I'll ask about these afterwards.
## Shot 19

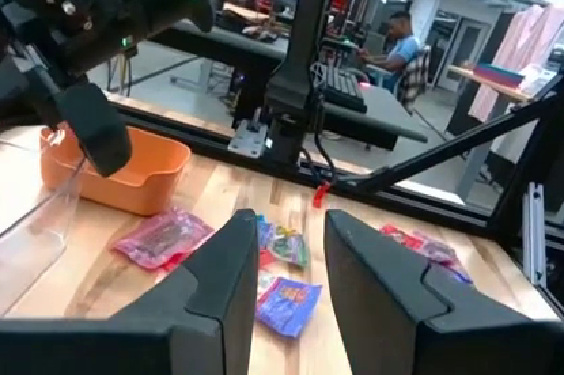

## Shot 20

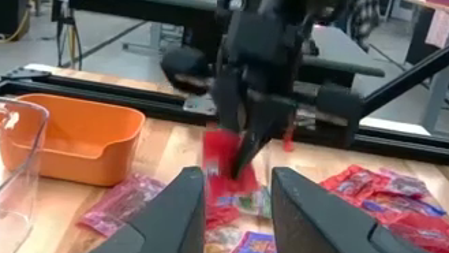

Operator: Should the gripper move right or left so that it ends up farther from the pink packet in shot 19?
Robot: Right.
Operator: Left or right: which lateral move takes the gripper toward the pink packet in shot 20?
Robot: Left.
